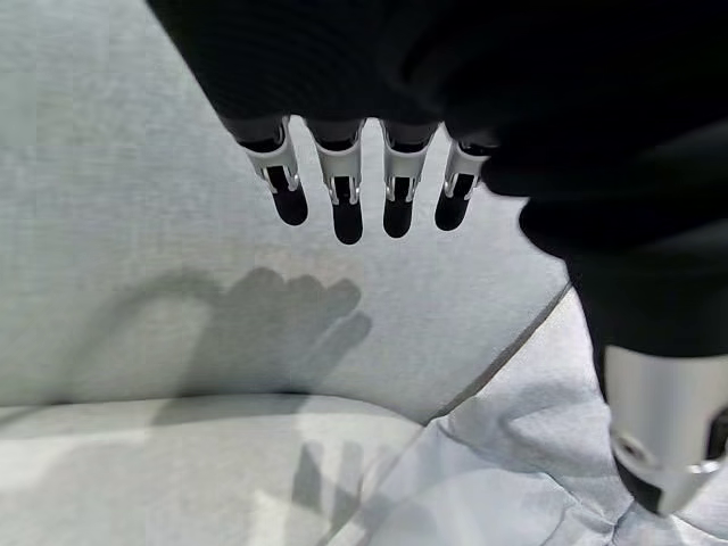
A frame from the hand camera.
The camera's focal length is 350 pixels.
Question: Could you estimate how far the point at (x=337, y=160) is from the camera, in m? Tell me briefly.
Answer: The point at (x=337, y=160) lies at roughly 0.124 m from the camera.

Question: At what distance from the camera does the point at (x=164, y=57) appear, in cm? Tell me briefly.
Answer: The estimated depth of the point at (x=164, y=57) from the camera is 11.3 cm.

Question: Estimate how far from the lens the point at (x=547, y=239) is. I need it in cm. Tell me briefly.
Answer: The distance between the lens and the point at (x=547, y=239) is 6.2 cm.

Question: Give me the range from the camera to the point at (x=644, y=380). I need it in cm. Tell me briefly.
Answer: The point at (x=644, y=380) sits 6.7 cm from the camera.

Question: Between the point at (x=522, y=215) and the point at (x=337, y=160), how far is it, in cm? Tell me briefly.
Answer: From the point at (x=337, y=160) to the point at (x=522, y=215) it is 7.8 cm.

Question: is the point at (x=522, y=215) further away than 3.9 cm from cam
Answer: yep

